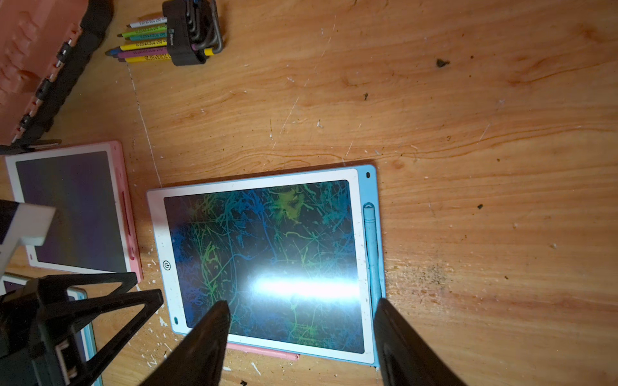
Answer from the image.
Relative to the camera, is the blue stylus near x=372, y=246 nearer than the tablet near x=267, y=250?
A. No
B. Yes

B.

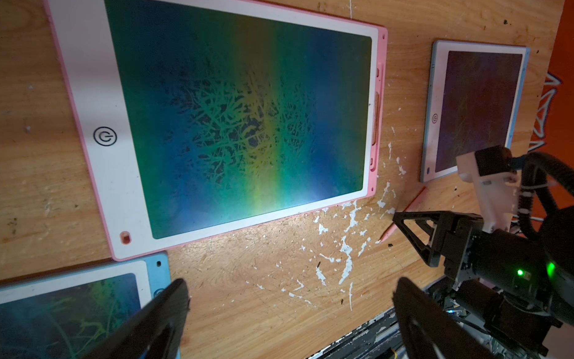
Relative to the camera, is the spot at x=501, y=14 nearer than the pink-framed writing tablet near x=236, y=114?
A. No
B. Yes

A.

